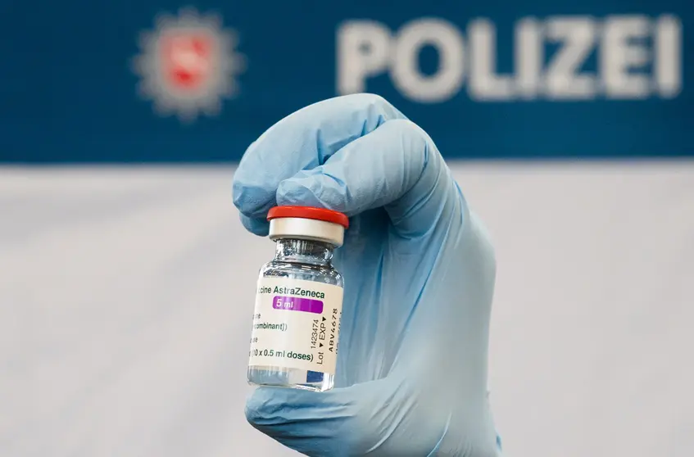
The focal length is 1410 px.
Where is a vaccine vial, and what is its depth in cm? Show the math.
Pixel: (299, 301)
Opposite edges: (289, 386), (309, 208)
Span in pixels = √((309 - 289)² + (386 - 208)²) = 179 px
Actual span ≈ 4.3 cm
Distance = focal length × actual span / span in pixels = 1410 × 4.3 / 179 = 33.9 cm
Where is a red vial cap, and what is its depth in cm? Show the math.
Pixel: (309, 214)
Opposite edges: (268, 211), (348, 219)
Span in pixels = √((348 - 268)² + (219 - 211)²) = 80 px
Actual span ≈ 2.0 cm
Distance = focal length × actual span / span in pixels = 1410 × 2.0 / 80 = 35.2 cm
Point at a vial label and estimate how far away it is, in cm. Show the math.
Pixel: (296, 324)
Opposite edges: (294, 368), (298, 279)
Span in pixels = √((298 - 294)² + (368 - 279)²) = 89 px
Actual span ≈ 2.1 cm
Distance = focal length × actual span / span in pixels = 1410 × 2.1 / 89 = 33.3 cm
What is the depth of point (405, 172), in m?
0.374
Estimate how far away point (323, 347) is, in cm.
33.9
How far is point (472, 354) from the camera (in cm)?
40.5
